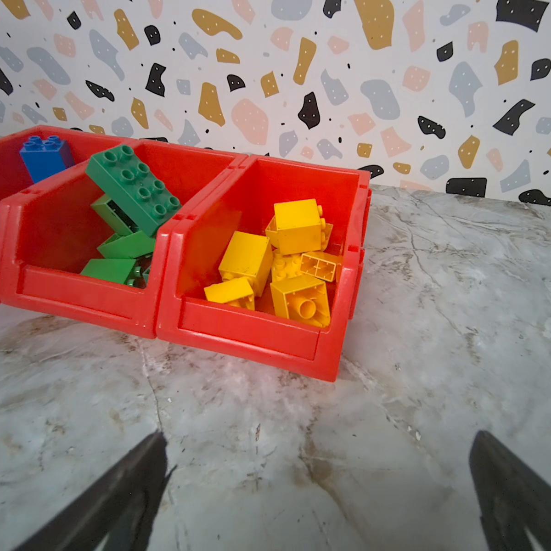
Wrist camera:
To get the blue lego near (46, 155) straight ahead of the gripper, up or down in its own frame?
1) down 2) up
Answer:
2
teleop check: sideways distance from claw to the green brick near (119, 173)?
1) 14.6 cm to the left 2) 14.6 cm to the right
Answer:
1
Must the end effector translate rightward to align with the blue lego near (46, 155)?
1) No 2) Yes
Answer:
1
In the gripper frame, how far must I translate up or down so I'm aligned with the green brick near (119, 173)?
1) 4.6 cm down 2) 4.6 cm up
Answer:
2
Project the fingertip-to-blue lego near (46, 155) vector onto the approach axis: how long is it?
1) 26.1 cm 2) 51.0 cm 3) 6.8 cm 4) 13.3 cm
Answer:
1
